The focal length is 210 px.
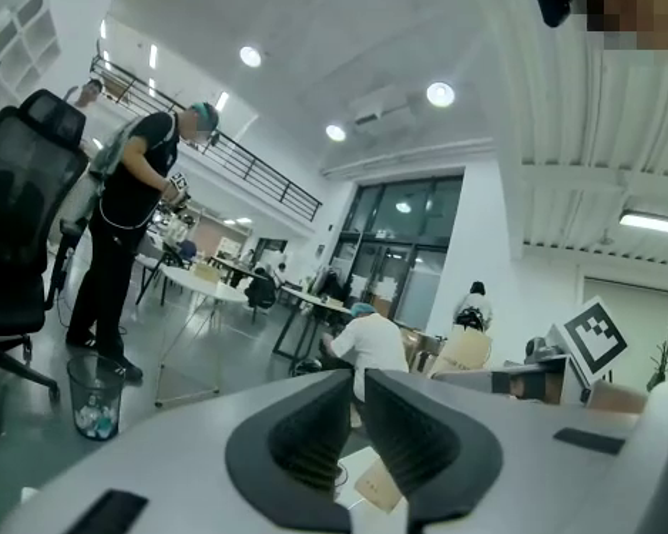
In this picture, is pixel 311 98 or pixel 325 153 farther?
pixel 325 153

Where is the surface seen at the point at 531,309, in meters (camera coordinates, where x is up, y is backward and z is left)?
(-0.679, -2.446, -2.968)

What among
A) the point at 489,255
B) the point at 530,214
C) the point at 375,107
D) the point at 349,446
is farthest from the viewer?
the point at 375,107

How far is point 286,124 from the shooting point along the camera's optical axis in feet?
18.70

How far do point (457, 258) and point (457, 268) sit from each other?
0.20 meters

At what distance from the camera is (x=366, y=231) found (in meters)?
5.77

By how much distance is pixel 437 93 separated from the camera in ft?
9.99

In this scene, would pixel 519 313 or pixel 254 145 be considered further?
pixel 254 145

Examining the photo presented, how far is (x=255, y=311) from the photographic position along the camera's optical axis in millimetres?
3366

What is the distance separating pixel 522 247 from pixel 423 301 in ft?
6.99

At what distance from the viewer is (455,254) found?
141.36 inches

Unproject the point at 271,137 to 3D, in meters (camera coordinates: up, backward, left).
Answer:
(3.820, -5.789, 1.938)

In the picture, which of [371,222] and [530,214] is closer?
[530,214]

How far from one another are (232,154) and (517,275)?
708.3 cm

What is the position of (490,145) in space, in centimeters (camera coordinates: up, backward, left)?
(252.2, -336.9, -315.9)

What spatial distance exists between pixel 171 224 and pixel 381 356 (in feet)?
17.49

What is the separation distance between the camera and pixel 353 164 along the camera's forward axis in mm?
5953

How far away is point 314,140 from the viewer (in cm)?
609.4

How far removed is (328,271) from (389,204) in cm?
246.9

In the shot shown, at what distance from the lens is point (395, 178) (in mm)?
5491

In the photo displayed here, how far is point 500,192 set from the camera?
3231 millimetres

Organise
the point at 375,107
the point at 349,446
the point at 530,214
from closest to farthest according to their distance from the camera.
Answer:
the point at 349,446 → the point at 530,214 → the point at 375,107

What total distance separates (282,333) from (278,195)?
16.073 feet
